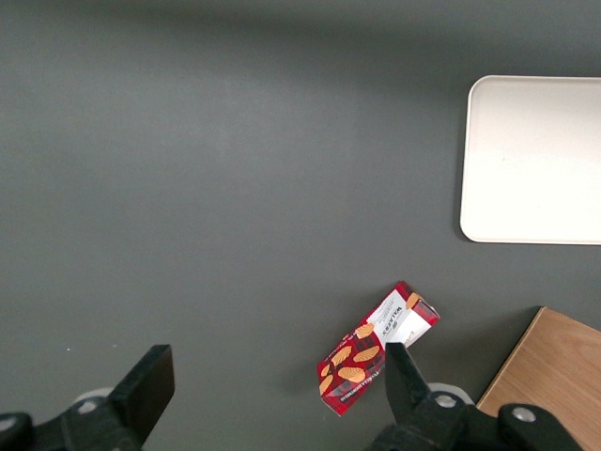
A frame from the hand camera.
**Need the left-right offset of the box at pixel x=377, y=349 wrt the fingertips. I need it in centimetres.**
12.7 to the right

**how far is the box at pixel x=377, y=349 off the gripper line vertically in the hand cam
I need it in centimetres.**
18.8 down

**Tool tip moves 20 cm along its heading. Still short of the box at pixel x=377, y=349 afterwards? Answer yes or no.**
Yes.

